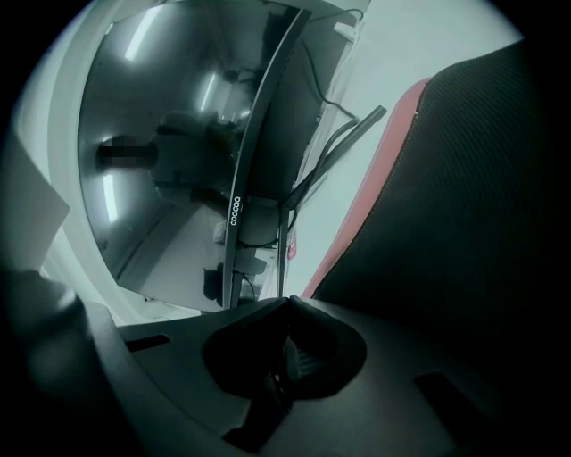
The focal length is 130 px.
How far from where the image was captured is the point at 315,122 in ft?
0.783

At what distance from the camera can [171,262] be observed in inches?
8.20

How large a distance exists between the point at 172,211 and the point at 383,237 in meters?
0.248

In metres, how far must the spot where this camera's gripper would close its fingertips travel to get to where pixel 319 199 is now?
0.136

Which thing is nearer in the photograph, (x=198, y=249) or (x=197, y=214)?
(x=197, y=214)

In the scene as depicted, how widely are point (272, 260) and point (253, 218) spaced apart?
0.173 metres

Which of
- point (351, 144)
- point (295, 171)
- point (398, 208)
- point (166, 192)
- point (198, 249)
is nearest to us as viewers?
point (398, 208)

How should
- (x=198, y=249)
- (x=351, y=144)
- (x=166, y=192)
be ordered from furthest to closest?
(x=198, y=249), (x=166, y=192), (x=351, y=144)

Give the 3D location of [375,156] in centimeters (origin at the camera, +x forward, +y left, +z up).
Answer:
(9.3, -7.2, 6.1)

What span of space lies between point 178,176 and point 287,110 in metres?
0.214

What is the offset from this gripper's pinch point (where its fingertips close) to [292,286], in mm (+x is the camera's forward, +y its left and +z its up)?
(112, -14, -42)

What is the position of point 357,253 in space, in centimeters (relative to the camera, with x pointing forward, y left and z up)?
(9.7, -5.3, -1.7)

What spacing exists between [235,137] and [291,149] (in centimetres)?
14.0

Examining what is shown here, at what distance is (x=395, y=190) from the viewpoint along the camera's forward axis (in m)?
0.073

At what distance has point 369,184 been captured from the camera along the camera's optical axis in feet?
0.321

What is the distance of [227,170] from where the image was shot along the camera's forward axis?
0.152 m

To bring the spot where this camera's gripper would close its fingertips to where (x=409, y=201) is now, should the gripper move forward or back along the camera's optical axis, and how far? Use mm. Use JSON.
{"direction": "back", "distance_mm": 44}

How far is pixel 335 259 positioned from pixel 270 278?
0.970ft

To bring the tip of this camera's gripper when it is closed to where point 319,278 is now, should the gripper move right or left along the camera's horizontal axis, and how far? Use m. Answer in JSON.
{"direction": "right", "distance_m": 0.042}

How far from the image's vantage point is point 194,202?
164 millimetres

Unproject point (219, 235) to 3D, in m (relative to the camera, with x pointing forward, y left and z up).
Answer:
(0.199, 0.106, -0.007)

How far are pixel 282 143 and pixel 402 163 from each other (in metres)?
0.217

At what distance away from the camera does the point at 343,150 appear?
0.445 ft

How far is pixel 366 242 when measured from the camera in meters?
0.091

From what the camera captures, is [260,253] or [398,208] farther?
[260,253]

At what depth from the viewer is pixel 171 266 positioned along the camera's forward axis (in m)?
0.212

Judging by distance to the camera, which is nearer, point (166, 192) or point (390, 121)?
point (390, 121)
